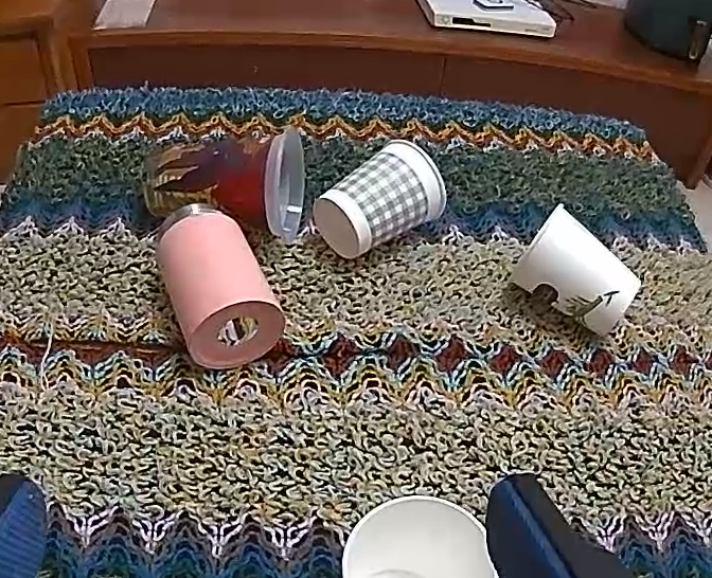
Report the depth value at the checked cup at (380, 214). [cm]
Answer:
approx. 47.8 centimetres
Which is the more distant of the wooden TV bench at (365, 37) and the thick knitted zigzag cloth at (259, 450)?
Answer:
the wooden TV bench
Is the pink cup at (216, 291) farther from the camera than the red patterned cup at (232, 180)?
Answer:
no
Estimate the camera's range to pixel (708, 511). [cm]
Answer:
approx. 39.5 centimetres
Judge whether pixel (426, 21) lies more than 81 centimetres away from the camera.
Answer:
yes
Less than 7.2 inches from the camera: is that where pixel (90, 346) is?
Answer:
no
